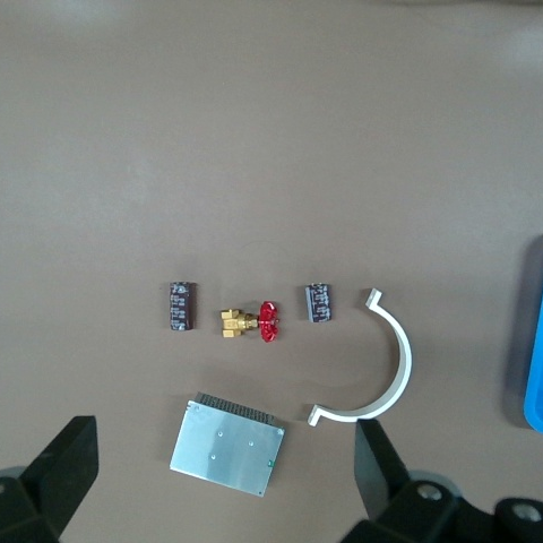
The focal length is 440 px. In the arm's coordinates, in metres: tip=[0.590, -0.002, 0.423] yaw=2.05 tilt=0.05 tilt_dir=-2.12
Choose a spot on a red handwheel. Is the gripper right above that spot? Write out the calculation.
Red handwheel: at (268, 319)
Spot straight below the gripper: (255, 308)
Gap right in the image: about 0.018 m
Gap up in the image: about -0.009 m
Image right, in the arm's axes = (cos(yaw), sin(yaw)) = (cos(2.05), sin(2.05)) = (-0.461, 0.887)
Image up, in the arm's axes = (-sin(yaw), cos(yaw)) = (-0.887, -0.461)
Move = gap right * image right + gap up * image up = 0.018 * (-0.461, 0.887) + (-0.009) * (-0.887, -0.461) = (0.000, 0.020) m
Target = tip + move = (0.590, -0.002) + (0.000, 0.020) = (0.590, 0.018) m
Length of the move = sqrt(0.000^2 + 0.020^2) = 0.02000 m
Lined up (within 0.02 m)? 0.02000 >= 0.02, so no
